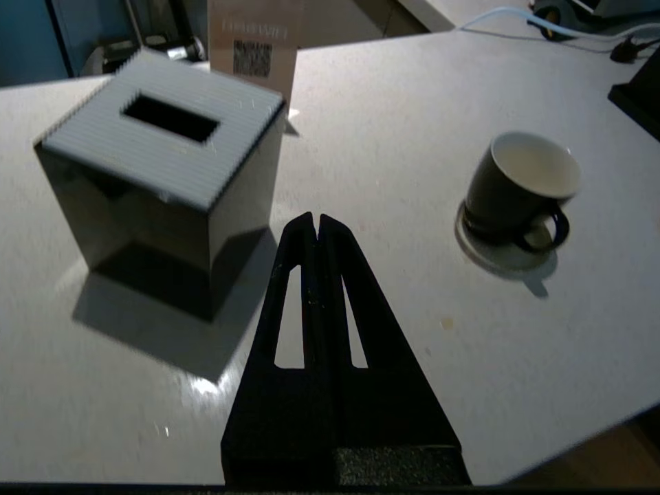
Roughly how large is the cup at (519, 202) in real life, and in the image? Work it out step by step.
True size ≈ 11.2 cm
Edges: (510, 242), (536, 135)
Apparent size = √((536 − 510)² + (242 − 135)²) = 110 px
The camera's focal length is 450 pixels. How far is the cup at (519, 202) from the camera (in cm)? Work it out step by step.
Depth = focal length × true size ÷ apparent size = 450 × 11.2 ÷ 110 = 45.8 cm
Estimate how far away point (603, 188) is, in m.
0.56
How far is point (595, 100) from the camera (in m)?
0.68
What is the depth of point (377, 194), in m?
0.52
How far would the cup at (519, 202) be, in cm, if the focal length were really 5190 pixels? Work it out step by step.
Depth = focal length × true size ÷ apparent size = 5190 × 11.2 ÷ 110 = 528.4 cm
